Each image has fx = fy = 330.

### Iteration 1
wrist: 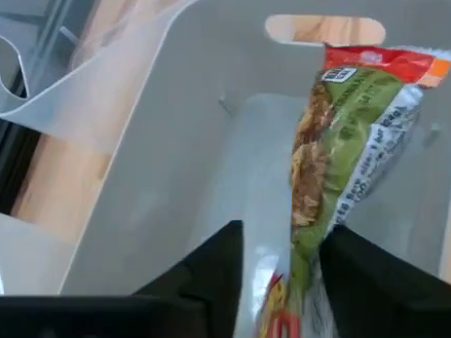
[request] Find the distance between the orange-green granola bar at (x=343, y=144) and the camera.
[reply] 85 mm.
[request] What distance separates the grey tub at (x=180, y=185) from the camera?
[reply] 194 mm.
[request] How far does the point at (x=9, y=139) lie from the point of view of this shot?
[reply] 294 mm.
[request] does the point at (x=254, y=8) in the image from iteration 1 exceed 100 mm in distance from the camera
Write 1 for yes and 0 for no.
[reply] 1
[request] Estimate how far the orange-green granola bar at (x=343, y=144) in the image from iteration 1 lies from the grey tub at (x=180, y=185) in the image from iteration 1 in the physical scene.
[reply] 124 mm.

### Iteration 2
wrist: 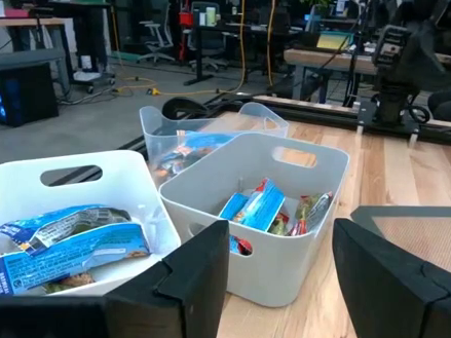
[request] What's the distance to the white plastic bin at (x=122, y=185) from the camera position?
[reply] 374 mm.
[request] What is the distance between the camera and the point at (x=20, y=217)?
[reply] 343 mm.
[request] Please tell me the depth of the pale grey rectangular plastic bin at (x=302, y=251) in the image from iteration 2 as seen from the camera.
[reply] 244 mm.
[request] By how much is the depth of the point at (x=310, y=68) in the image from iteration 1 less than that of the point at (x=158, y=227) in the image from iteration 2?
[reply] 103 mm.
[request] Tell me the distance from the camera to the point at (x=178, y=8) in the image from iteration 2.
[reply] 5103 mm.
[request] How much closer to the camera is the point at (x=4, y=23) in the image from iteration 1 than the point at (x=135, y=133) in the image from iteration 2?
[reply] 2720 mm.
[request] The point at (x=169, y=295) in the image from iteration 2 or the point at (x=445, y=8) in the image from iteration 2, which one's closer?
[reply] The point at (x=169, y=295) in the image from iteration 2.
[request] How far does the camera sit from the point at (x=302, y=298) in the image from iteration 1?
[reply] 88 mm.
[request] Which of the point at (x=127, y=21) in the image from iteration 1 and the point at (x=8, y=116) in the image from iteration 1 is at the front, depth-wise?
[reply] The point at (x=8, y=116) in the image from iteration 1.
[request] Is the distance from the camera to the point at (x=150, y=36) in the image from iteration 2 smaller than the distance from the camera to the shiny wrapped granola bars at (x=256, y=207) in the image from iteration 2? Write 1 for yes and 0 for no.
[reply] 0
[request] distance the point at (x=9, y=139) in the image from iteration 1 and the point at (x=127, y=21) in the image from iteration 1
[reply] 141 mm.
